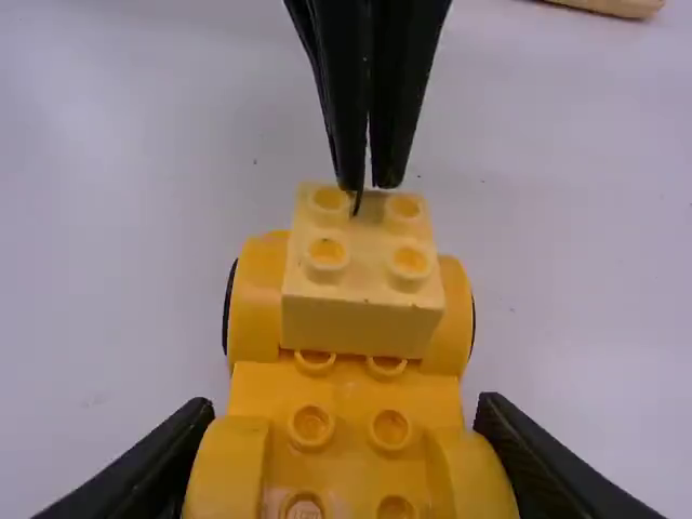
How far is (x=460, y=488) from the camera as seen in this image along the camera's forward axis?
0.073m

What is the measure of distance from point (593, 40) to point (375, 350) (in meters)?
0.330

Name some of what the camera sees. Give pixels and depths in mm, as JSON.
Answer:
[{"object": "pale yellow block", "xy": [362, 314], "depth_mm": 85}]

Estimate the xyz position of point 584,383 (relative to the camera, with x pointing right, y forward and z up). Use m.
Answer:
(0.072, 0.128, -0.036)

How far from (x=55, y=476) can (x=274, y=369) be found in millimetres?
55

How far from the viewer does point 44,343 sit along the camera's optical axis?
0.371 feet

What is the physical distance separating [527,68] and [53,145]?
257 mm

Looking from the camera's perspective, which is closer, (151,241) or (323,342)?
(323,342)

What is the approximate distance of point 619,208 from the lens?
185 millimetres

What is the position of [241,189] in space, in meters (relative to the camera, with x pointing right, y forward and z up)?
(-0.040, 0.160, 0.028)

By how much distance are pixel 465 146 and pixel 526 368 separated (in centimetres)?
11.2

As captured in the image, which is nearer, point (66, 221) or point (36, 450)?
point (36, 450)

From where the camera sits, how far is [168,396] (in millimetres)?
109

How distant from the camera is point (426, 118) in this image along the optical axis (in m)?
0.209

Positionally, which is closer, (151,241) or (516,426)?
(516,426)

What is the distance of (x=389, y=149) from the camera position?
90 millimetres

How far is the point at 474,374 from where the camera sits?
0.410 ft

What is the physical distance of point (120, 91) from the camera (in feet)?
0.618
